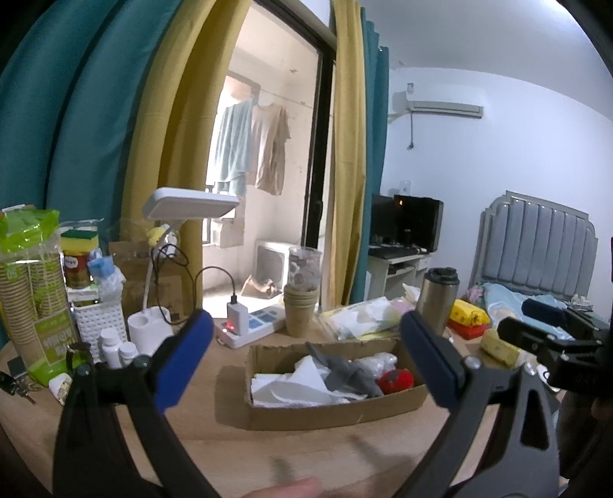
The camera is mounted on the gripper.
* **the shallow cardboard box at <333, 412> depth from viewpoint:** 0.8 feet
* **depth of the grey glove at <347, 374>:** 0.9 feet
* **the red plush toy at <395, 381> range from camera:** 0.9 feet
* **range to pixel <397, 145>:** 6.9 feet
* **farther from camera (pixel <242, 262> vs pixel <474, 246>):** pixel <242, 262>
